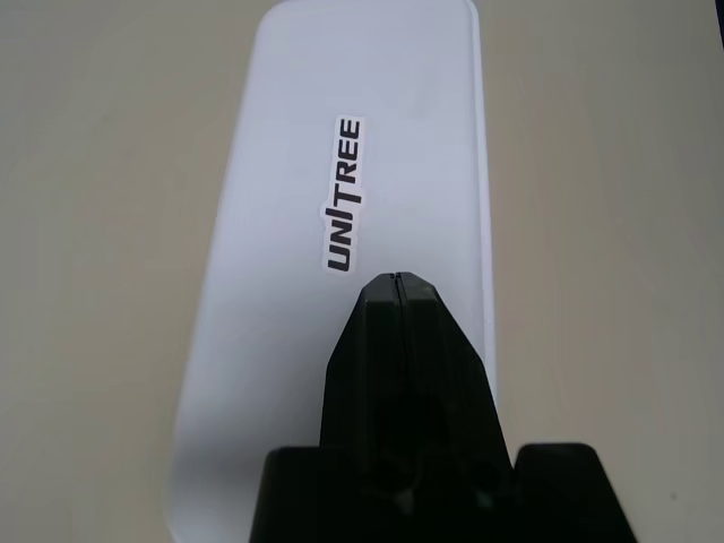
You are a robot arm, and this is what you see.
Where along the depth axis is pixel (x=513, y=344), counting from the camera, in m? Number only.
0.14
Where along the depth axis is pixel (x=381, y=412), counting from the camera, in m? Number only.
0.07
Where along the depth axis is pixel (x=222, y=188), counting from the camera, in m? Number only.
0.15
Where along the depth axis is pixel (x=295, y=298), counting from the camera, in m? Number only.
0.13
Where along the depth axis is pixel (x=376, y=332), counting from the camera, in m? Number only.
0.09
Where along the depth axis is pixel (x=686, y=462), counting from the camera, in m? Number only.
0.12
